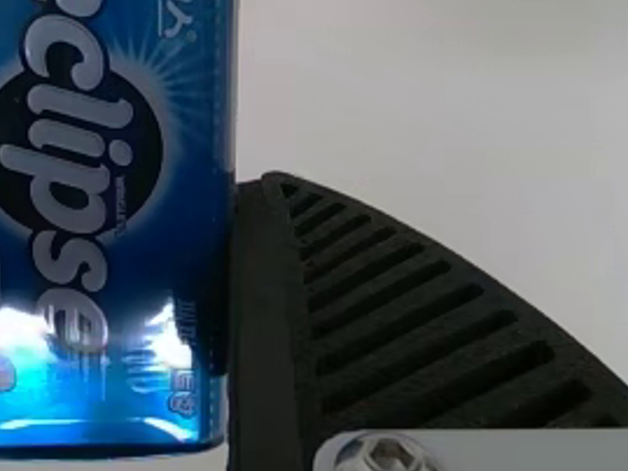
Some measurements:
Question: Please determine whether the spot at [617, 285] is closer to the camera than the box at [75, 143].
Answer: Nope

Question: Is the separation between the spot at [157, 19] and the camera under 4 centimeters?
Answer: Nope

Question: i need the depth for the spot at [152, 19]
Report lengths in cm. Number only.
Answer: 9.6

Question: How far does the camera sit from the spot at [24, 280]? Report lengths in cm. Number only.
Answer: 10.3

Question: How far would I have to move to get from the spot at [596, 171] to the box at [75, 143] in a straight line? Report lengths in cm. Number only.
Answer: 17.2

